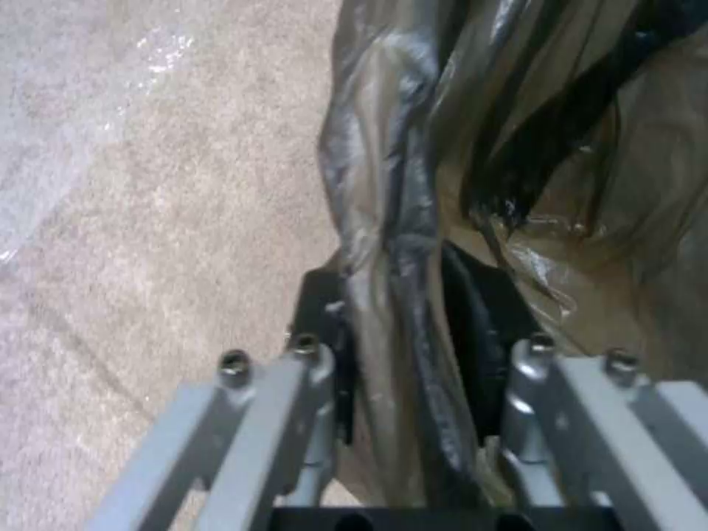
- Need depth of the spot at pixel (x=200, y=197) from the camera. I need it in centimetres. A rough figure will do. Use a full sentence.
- The depth of the spot at pixel (x=200, y=197) is 36 cm.
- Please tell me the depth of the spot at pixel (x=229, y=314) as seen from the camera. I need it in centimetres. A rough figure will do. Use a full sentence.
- Along the camera's viewing axis, the spot at pixel (x=229, y=314) is 34 cm out.
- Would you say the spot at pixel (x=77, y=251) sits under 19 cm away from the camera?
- no
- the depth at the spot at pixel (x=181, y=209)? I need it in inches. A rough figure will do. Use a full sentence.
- The estimated depth of the spot at pixel (x=181, y=209) from the camera is 14 in.
